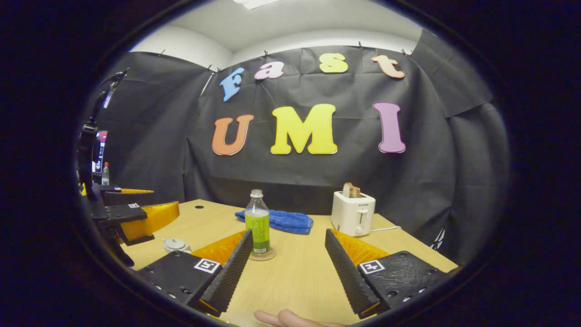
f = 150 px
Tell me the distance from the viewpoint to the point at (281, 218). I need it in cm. ~58.3 cm.
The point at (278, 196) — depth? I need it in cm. ~74.0 cm.
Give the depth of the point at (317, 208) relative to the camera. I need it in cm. ~69.1 cm.
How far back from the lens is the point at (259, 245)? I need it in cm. ~30.3 cm.
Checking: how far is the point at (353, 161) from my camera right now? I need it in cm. ~62.9 cm.
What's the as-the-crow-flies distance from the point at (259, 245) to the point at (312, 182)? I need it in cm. ~44.4 cm.
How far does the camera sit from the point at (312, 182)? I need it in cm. ~68.7 cm.
